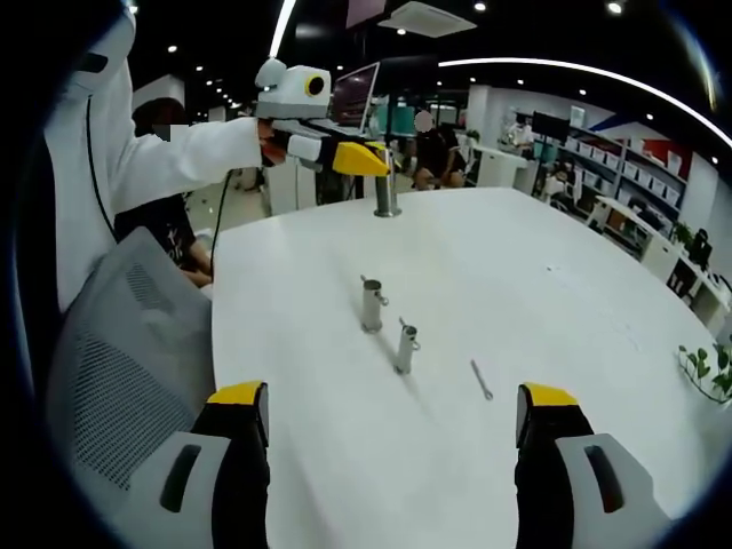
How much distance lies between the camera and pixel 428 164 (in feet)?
7.240

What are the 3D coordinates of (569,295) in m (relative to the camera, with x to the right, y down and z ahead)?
(0.348, 0.028, 0.350)

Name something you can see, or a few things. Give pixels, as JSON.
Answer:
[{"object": "grey mesh chair", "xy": [127, 343]}]

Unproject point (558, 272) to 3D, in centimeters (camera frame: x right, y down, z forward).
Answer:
(37.3, -1.6, 40.9)

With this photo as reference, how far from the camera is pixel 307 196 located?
1970mm

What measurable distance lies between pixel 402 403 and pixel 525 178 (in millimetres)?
4013

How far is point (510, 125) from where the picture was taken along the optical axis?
4.132 metres

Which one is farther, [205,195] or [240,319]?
[205,195]

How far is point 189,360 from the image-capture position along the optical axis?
0.221 m

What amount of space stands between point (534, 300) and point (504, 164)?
329.4cm

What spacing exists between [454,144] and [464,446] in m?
2.631

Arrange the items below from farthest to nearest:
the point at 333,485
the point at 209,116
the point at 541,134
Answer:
the point at 209,116
the point at 541,134
the point at 333,485

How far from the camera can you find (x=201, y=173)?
0.730ft

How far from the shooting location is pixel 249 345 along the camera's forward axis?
25.3 cm

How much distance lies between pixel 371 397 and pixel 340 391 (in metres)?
0.031

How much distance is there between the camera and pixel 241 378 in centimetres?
21.7

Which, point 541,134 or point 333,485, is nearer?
point 333,485

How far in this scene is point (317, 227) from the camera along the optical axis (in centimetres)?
50.8
